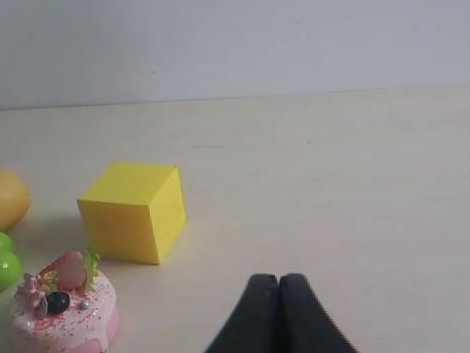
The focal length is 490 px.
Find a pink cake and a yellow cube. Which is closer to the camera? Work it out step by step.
Pink cake: at (65, 313), depth ≈ 30.2 cm
Yellow cube: at (131, 210), depth ≈ 36.7 cm
Compare the depths: 30.2 < 36.7
Closer: pink cake
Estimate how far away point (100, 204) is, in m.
0.370
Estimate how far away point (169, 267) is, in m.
0.392
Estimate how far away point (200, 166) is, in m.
0.527
